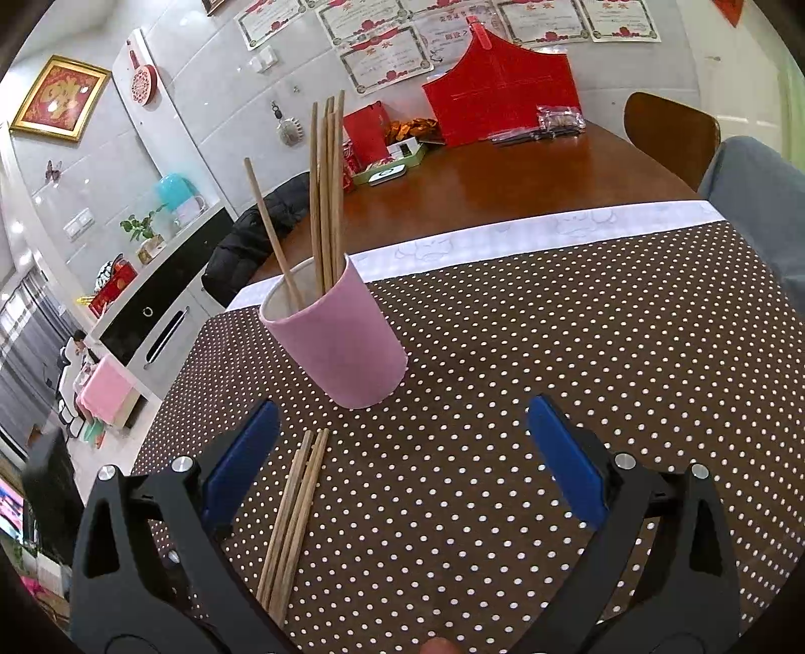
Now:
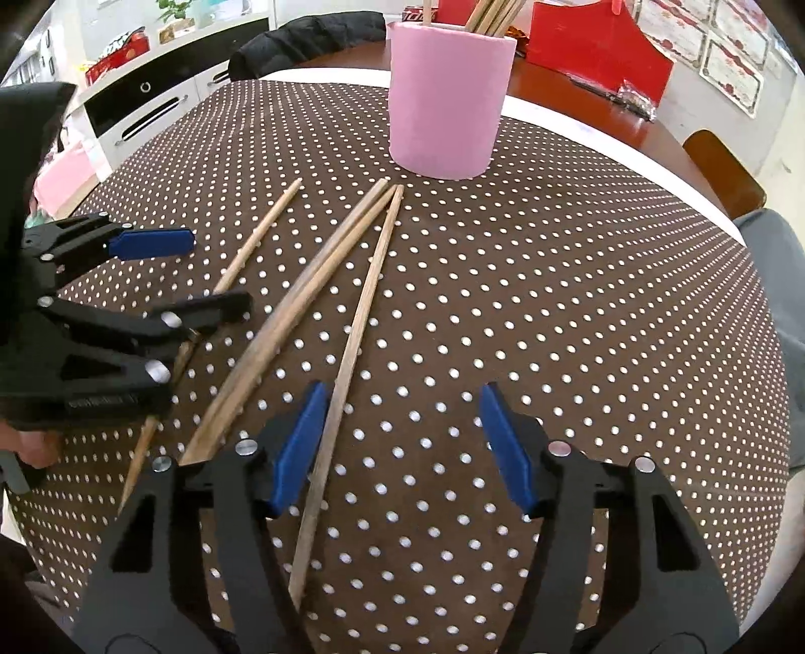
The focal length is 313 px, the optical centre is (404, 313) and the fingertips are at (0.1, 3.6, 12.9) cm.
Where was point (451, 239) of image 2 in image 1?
[378, 474]
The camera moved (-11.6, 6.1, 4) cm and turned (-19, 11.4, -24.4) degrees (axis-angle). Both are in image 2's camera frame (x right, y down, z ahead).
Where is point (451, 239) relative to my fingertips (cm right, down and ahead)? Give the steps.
Match in image 1: (378, 474)
Lens distortion: noticeable, but triangulation still works here
With the camera's turn undone = (378, 474) rotated by (19, -11.4, 24.4) degrees = (279, 330)
Parallax in x = 279 - 451 = -172 px
Pixels from centre = 279 - 404 = -125 px
Depth = (focal length * move right - pixels from centre * move ahead) / parallax = (313 * (-11.6) - (-125) * 4) / (-172) = (-3630.8 - (-500)) / (-172) = -3130.8 / (-172) = 18.2 cm
Right of the camera: about 2.8 cm
Down from the camera: about -4.5 cm
Offset = (right, down, depth) - fingertips = (2.8, -4.5, 18.2) - (0.1, 3.6, 12.9) = (2.7, -8.1, 5.3) cm
Would closing now pinch that exact spot? no
